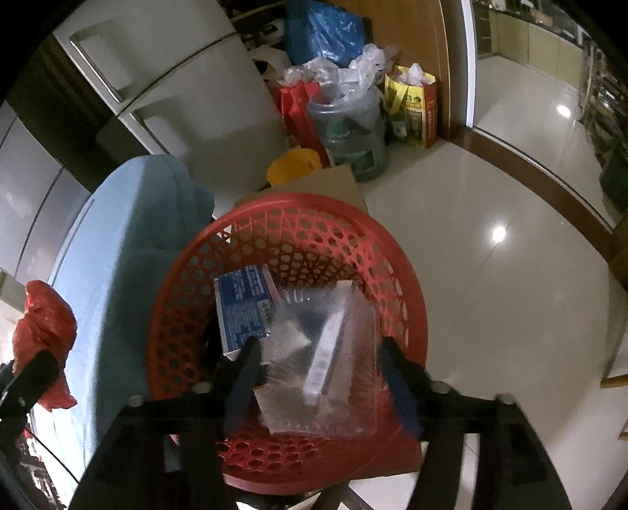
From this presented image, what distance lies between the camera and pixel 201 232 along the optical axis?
22.1cm

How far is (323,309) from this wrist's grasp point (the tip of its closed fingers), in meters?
0.087

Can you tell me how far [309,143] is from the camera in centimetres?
91.2

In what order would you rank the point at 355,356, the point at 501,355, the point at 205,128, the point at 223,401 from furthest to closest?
the point at 205,128 → the point at 501,355 → the point at 355,356 → the point at 223,401

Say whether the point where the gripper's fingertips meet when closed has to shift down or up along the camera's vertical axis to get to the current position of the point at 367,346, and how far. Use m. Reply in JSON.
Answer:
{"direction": "down", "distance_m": 0.024}

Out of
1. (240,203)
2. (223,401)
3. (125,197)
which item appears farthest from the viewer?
(240,203)

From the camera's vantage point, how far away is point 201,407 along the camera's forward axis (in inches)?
2.53

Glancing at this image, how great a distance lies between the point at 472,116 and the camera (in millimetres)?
827

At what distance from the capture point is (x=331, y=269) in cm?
25.2

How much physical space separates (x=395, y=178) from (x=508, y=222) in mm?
484

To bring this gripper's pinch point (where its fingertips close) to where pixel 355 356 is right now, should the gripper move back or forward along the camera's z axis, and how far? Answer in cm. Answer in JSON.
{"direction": "forward", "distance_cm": 6.3}

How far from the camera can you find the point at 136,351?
0.178m

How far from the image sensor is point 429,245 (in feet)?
2.398

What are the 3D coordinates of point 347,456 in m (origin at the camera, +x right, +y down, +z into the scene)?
(0.019, 0.115, 0.122)

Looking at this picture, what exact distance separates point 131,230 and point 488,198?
41.01 inches

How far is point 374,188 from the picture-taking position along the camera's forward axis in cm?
88.7

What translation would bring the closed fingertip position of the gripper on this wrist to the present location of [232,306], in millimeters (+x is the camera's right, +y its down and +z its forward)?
(-76, -9, 73)

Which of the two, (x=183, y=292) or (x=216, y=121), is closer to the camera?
(x=183, y=292)

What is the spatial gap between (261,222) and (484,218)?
0.827m

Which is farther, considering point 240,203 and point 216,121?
point 216,121

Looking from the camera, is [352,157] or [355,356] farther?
[352,157]

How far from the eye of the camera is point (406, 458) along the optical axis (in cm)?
19.3

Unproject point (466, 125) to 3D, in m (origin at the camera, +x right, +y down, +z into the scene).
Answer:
(0.775, -0.782, 0.894)

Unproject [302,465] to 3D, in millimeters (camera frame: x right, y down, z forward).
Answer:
(-11, 135, 132)

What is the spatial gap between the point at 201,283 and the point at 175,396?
0.123 metres

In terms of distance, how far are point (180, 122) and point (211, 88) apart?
0.165 metres

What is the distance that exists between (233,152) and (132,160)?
1.763 feet
